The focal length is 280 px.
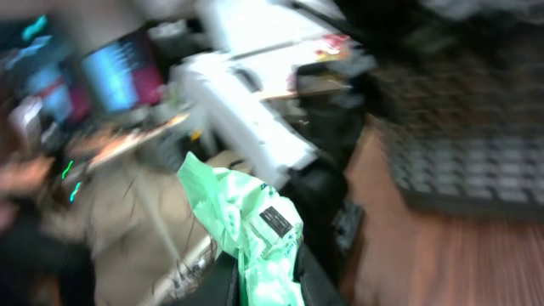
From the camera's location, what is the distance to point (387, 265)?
1.230 ft

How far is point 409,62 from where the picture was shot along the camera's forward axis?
0.226 m

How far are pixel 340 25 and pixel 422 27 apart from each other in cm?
6.5

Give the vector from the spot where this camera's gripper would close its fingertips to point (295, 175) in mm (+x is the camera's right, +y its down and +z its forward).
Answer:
(27, -10, 194)

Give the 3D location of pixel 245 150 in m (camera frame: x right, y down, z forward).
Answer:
(-0.028, -0.002, 0.323)

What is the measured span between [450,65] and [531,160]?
15.4 centimetres

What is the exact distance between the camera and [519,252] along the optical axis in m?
0.345

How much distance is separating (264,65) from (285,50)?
0.843 ft

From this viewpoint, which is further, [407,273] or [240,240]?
[407,273]

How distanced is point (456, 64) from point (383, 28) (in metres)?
0.163

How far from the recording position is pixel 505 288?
30.9cm

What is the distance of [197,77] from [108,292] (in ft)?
5.077

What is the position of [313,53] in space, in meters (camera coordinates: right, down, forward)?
(0.397, -0.898, 2.502)

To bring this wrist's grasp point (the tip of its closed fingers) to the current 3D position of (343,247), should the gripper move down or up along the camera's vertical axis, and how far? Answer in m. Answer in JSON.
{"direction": "down", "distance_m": 0.102}

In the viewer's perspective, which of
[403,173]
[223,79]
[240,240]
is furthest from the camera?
[403,173]

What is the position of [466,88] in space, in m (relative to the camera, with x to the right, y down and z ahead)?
(0.233, -0.075, 0.324)

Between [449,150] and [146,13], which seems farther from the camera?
[449,150]

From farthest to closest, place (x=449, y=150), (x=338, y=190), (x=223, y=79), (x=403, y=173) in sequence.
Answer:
(x=403, y=173), (x=449, y=150), (x=223, y=79), (x=338, y=190)

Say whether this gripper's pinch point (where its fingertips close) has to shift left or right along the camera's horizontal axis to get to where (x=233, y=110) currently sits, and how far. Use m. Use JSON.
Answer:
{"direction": "left", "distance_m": 0.041}

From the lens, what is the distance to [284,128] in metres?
0.325

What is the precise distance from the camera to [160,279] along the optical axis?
4.657 ft

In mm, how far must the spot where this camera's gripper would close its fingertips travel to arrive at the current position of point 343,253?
328

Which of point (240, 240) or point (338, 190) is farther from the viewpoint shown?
point (338, 190)

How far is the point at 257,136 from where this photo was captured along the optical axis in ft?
1.004

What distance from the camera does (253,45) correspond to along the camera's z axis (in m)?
2.664

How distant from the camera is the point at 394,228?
434mm

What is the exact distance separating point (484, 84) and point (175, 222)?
6.008ft
